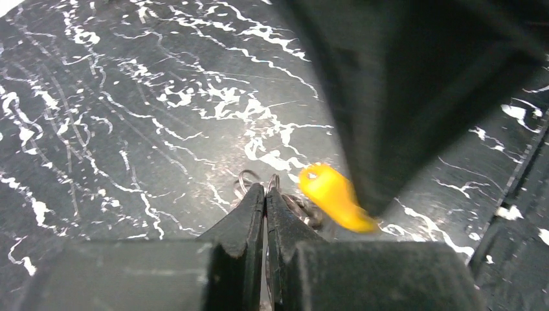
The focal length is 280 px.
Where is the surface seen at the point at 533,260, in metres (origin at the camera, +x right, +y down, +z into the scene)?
(0.207, 0.080, 0.217)

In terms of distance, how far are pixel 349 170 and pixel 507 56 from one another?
61 millimetres

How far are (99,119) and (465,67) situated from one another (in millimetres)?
359

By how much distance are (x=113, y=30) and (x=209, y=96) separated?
8.02 inches

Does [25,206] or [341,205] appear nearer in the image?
[341,205]

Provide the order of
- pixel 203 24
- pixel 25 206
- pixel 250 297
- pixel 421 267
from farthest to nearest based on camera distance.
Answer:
pixel 203 24 > pixel 25 206 > pixel 250 297 > pixel 421 267

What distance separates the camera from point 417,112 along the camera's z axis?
0.301 ft

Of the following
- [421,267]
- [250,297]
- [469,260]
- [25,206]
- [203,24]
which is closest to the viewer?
[421,267]

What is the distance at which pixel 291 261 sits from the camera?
0.135ft

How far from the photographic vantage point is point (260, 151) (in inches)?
11.20

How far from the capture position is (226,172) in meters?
0.279

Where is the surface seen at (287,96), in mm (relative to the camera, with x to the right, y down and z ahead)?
(20, -68, 309)

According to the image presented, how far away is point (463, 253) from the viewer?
0.735ft

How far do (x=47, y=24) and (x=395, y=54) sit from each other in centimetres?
53.6

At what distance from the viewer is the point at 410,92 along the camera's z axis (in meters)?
0.086

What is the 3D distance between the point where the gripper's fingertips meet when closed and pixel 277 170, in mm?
125

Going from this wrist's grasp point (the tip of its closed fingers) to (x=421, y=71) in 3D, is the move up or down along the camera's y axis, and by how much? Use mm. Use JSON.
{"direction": "up", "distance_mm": 44}

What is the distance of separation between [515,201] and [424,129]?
0.216m

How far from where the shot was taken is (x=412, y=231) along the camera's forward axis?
235 mm

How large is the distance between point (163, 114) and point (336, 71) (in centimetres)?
27.6

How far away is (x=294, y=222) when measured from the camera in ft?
0.300

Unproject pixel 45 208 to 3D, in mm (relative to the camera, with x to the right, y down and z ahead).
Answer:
(-234, 53, 288)

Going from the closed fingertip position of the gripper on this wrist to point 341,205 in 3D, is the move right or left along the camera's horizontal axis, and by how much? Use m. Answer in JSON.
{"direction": "right", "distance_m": 0.038}

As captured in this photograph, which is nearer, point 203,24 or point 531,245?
point 531,245

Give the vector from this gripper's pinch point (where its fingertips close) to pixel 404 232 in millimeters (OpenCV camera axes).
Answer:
(117, 45, 86)

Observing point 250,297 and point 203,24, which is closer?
point 250,297

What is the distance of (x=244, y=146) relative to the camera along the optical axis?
0.289 m
